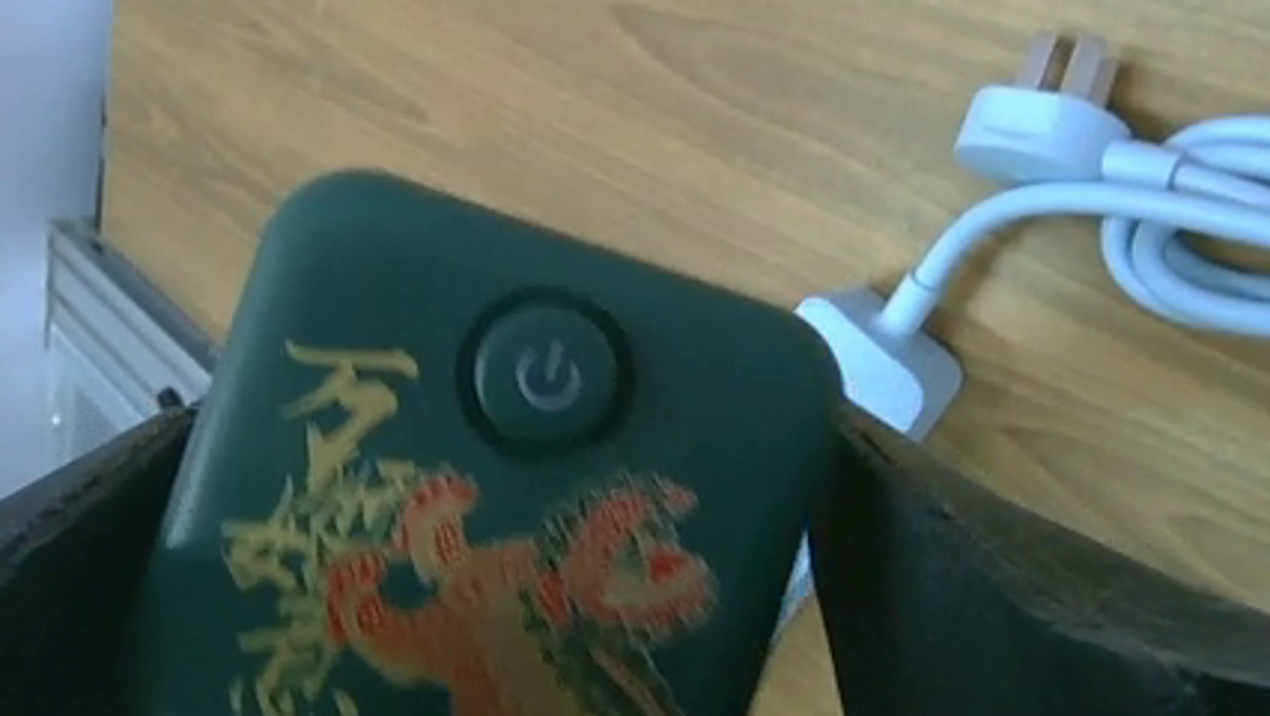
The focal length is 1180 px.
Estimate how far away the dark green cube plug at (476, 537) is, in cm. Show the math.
Real span: about 5.6 cm
Edges: (191, 441), (770, 637)
Span in pixels = sqrt((770 - 191)^2 + (637 - 441)^2) = 611 px
Distance from the camera = focal length * real span / span in pixels = 1180 * 5.6 / 611 = 10.8 cm
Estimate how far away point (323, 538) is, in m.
0.105
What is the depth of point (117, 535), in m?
0.114
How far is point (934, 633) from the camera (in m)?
0.096
